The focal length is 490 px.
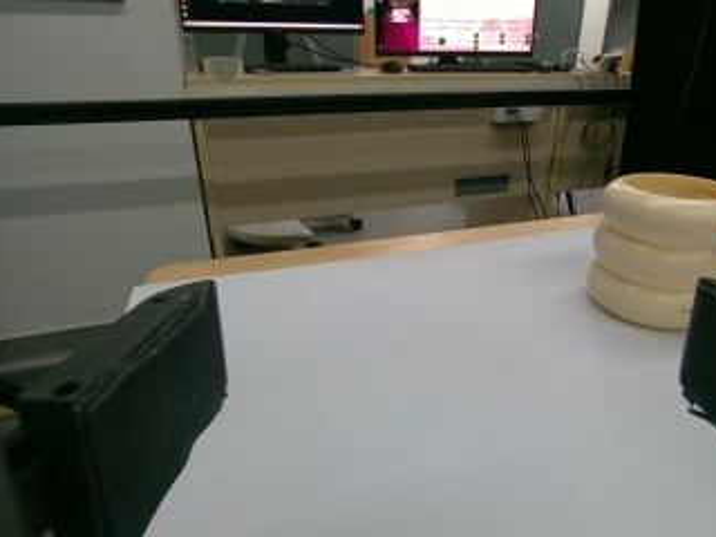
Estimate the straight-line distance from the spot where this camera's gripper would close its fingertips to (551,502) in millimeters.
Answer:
160

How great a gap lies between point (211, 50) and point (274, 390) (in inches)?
77.55

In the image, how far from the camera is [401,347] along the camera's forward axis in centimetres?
33.9

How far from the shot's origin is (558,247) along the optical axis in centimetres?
50.1

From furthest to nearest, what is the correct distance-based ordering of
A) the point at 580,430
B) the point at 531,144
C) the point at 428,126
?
the point at 531,144, the point at 428,126, the point at 580,430

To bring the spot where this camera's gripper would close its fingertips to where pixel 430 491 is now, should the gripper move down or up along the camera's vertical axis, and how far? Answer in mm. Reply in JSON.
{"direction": "down", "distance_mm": 97}

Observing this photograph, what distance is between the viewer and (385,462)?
244mm

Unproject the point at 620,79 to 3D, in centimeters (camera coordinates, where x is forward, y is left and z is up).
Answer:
(155.6, -88.5, 63.7)

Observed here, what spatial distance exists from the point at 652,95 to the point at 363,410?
4.811 ft

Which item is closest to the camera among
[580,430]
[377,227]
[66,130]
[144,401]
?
[144,401]

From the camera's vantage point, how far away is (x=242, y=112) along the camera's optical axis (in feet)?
3.57

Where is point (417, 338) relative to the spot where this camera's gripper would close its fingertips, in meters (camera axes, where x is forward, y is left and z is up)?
(0.236, -0.024, -0.043)

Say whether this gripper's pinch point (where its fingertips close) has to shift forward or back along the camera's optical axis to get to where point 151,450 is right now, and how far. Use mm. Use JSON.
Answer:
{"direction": "back", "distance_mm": 44}

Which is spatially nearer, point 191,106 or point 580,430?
point 580,430

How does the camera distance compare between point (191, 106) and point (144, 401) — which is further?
point (191, 106)

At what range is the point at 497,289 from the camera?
415 mm

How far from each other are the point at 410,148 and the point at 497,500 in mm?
1408

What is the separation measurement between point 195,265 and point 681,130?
144.5 centimetres

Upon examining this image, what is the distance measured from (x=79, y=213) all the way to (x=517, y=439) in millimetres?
1389

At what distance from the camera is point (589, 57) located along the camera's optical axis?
1.77 m

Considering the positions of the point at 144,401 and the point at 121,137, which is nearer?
the point at 144,401

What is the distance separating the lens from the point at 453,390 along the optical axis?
0.29 m

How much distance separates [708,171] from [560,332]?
146.0 cm

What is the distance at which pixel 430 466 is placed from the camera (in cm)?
24.0

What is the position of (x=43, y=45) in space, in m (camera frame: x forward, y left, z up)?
(1.197, 0.733, 0.522)

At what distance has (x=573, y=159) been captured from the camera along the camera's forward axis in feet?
5.55

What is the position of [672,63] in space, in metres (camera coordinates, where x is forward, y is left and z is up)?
(1.299, -0.894, 0.583)
